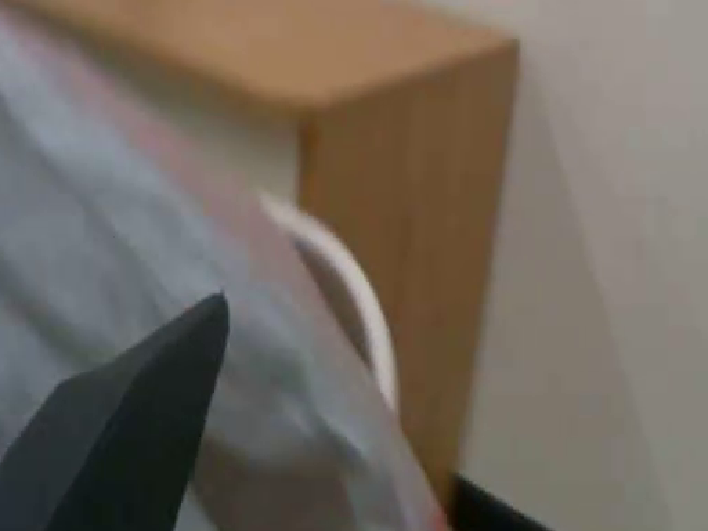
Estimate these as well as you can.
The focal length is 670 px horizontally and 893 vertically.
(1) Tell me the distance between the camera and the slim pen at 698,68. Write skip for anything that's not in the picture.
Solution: skip
(2) Give a pixel on a nightstand, and its distance along the optical axis in centimeters. Write skip for anything that's not in the picture.
Solution: 338,60, 45.4 cm
